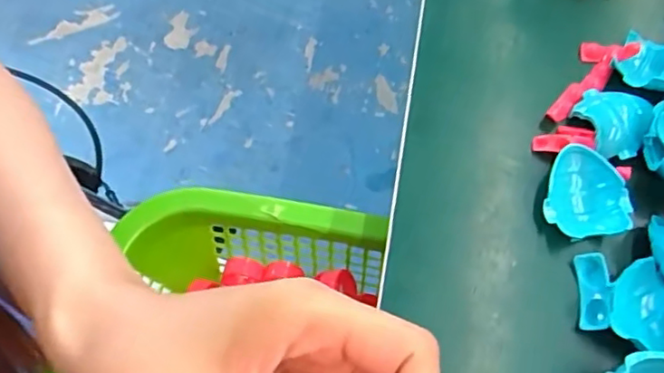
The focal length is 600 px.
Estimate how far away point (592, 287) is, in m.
0.263
